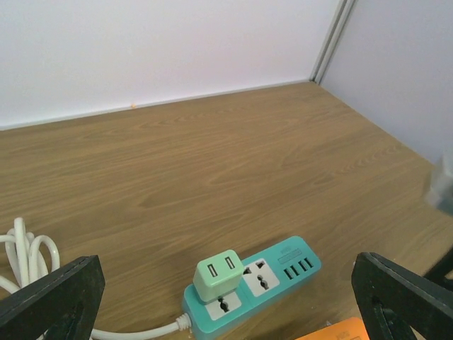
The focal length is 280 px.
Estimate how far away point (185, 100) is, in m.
0.58
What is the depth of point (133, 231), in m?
0.34
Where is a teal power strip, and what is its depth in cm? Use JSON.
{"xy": [280, 268], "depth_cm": 30.7}
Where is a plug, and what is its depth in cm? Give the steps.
Pixel: (217, 275)
Endpoints: (194, 287), (242, 263)
Span in the image = √((242 - 194)² + (287 - 263)²) = 54 px
Physical span ≈ 4.9 cm
Distance = focal length × physical span / span in the image = 280 × 4.9 / 54 = 25.4 cm
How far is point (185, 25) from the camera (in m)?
0.50
